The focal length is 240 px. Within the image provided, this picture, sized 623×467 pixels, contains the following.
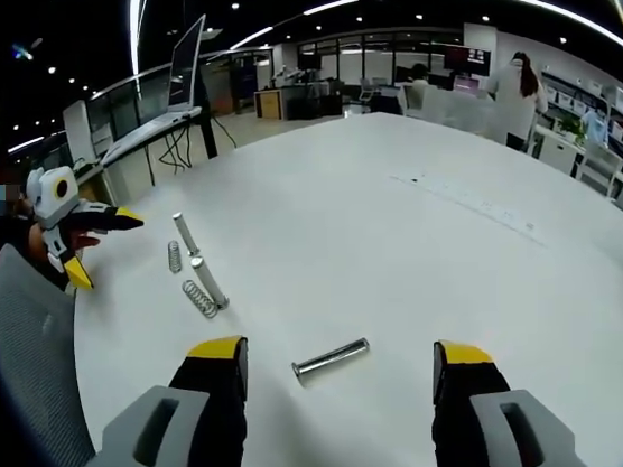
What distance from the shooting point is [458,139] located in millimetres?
622

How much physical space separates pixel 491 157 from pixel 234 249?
67.3 cm

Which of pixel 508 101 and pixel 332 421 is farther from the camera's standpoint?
pixel 508 101

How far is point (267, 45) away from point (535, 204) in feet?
23.18

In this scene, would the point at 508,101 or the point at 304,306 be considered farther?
the point at 508,101

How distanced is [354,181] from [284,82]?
5347 mm

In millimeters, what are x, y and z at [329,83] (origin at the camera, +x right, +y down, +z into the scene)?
(330, -3371, 4553)

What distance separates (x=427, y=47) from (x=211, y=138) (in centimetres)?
589.9

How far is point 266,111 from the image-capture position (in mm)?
4843

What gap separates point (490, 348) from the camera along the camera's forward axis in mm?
139

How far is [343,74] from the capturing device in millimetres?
5218

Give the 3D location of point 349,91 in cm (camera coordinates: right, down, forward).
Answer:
(85.4, -358.6, 514.6)

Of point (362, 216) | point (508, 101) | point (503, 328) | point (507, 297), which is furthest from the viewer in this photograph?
point (508, 101)

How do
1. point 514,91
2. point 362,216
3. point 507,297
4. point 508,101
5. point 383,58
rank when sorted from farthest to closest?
1. point 383,58
2. point 508,101
3. point 514,91
4. point 362,216
5. point 507,297

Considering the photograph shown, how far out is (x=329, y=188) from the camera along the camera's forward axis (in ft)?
1.23

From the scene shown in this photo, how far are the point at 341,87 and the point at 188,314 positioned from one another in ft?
19.50

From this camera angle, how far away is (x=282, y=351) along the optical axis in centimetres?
17.1

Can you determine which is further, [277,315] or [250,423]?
[277,315]

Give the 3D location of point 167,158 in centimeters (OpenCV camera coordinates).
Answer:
(-222.4, -114.3, 302.1)

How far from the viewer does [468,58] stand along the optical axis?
1.85 m

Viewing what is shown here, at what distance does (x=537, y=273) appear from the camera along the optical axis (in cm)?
18.5

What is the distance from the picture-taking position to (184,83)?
443 millimetres

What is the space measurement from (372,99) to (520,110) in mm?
3292
